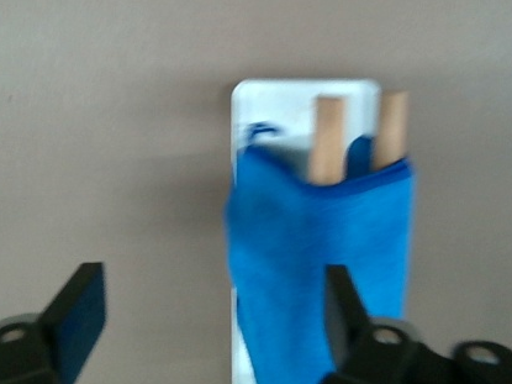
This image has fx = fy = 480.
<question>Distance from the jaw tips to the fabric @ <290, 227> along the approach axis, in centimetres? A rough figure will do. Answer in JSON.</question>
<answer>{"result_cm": 9}</answer>
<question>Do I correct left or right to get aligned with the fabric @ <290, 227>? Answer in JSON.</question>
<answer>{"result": "right"}</answer>
